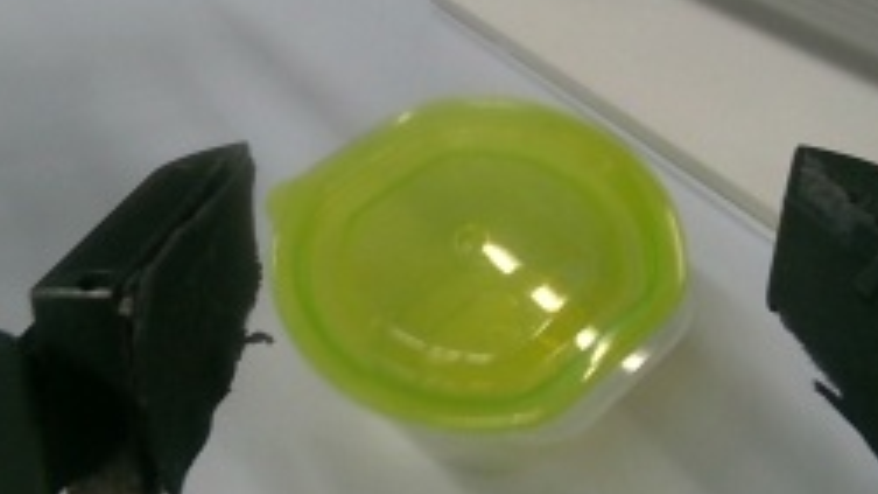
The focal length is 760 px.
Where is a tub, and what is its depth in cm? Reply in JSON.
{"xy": [480, 257], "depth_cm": 21.0}
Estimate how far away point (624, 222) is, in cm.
19.9
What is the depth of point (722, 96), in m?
0.29
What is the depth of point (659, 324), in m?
0.17
